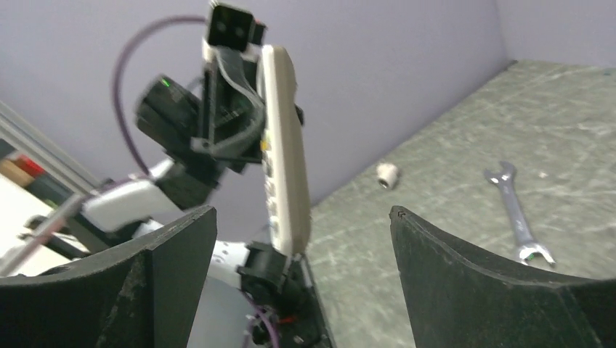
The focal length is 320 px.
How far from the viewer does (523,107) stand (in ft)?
2.131

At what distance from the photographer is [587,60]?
63.3 cm

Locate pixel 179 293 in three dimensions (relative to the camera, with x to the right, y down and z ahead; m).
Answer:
(-0.047, 0.042, 0.109)

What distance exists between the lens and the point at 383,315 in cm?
48.8

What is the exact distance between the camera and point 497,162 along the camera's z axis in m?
0.580

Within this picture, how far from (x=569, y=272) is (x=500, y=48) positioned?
637 millimetres

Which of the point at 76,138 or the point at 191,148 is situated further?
the point at 76,138

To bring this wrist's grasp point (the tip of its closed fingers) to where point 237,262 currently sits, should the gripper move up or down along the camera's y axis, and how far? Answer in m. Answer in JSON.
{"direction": "down", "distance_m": 0.130}

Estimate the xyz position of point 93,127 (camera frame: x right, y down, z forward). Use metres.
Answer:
(-0.466, -0.094, 0.660)

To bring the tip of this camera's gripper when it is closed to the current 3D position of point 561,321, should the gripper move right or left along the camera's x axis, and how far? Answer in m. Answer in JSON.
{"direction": "right", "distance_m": 0.045}

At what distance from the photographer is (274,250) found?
1.791 ft

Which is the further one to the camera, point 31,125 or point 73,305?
point 31,125

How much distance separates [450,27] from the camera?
758 mm

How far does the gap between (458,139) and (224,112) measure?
1.897 feet

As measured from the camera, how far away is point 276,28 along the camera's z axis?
0.669 meters

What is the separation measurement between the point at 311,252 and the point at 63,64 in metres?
0.622

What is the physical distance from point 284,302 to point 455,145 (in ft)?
1.574

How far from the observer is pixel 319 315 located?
1.799 feet

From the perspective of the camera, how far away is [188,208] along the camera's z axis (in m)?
0.400

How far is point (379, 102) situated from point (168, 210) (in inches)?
22.31

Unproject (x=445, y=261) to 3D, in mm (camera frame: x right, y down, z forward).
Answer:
(36, 24, 85)

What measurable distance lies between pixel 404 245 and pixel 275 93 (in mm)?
117

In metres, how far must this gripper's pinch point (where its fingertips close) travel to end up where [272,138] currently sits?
0.058

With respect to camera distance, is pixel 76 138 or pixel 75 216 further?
pixel 76 138

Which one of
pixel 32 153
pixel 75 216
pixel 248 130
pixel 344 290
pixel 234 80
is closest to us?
pixel 248 130

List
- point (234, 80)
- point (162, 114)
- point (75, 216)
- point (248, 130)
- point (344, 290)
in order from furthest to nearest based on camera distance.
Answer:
point (344, 290) > point (75, 216) > point (162, 114) > point (234, 80) > point (248, 130)

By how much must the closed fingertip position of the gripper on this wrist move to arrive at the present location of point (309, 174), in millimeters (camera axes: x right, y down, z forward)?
(-5, -14, 678)
